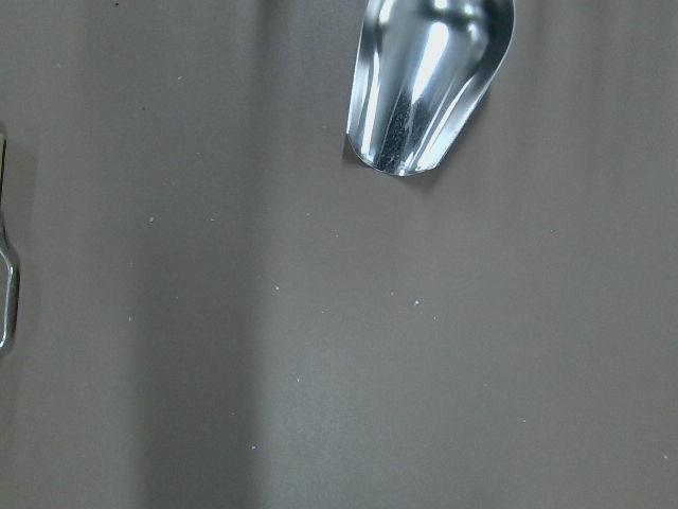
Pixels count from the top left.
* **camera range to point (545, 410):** 369 mm
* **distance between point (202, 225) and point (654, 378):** 357 mm
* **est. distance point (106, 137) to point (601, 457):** 437 mm
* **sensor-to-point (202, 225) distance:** 356 mm
